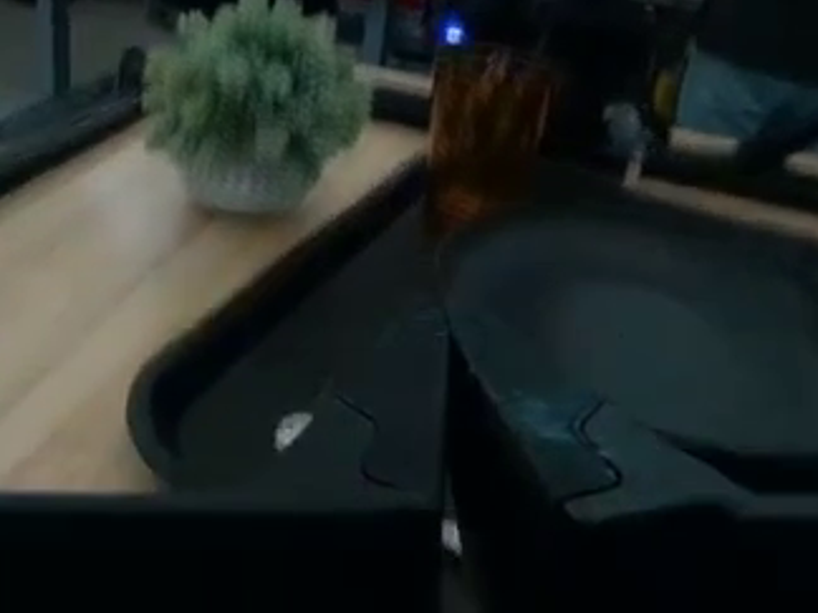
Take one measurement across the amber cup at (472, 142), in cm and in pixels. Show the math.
True size ≈ 7.8 cm
Opposite edges: (430, 140), (538, 146)
Size in the image = √((538 − 430)² + (146 − 140)²) = 108 px
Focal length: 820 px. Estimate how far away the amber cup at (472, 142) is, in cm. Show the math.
Depth = focal length × true size / size in the image = 820 × 7.8 / 108 = 59.2 cm
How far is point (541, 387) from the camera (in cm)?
7.8
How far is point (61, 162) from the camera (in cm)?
57.4
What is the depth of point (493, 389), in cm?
7.8
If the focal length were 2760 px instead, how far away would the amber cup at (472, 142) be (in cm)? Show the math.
Depth = focal length × true size / size in the image = 2760 × 7.8 / 108 = 199.3 cm
